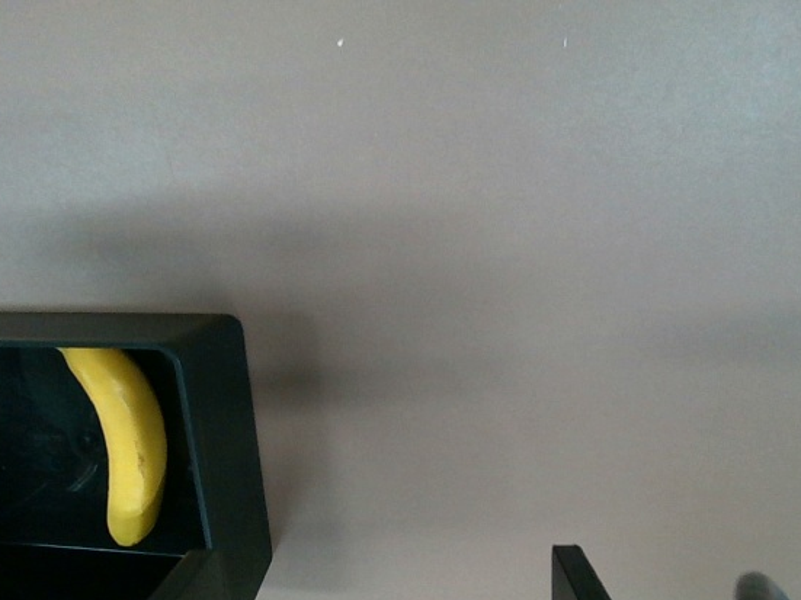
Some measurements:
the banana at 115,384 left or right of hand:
left
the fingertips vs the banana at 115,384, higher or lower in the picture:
lower
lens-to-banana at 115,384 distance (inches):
16
